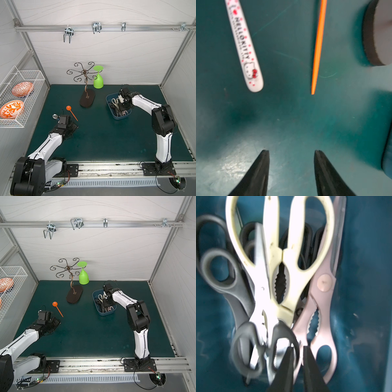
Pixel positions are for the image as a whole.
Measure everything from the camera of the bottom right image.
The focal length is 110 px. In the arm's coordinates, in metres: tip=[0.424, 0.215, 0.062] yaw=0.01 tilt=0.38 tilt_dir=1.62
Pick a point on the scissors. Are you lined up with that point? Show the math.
Scissors: at (295, 281)
Where the gripper would land: (298, 355)
Offset right in the image ~ -0.003 m
Offset up in the image ~ 0.060 m
Image right, in the arm's axes = (cos(yaw), sin(yaw)) = (cos(0.01), sin(0.01)) = (1.000, 0.010)
Image up, in the arm's axes = (-sin(yaw), cos(yaw)) = (-0.010, 1.000)
Move = offset right * image right + offset up * image up = -0.003 * (1.000, 0.010) + 0.060 * (-0.010, 1.000) = (-0.004, 0.060) m
Goal = tip + move = (0.424, 0.215) + (-0.004, 0.060) = (0.420, 0.275) m
Distance to move = sqrt((-0.004)**2 + 0.060**2) = 0.060 m
Lined up (within 0.02 m)? 0.060 >= 0.02, so no
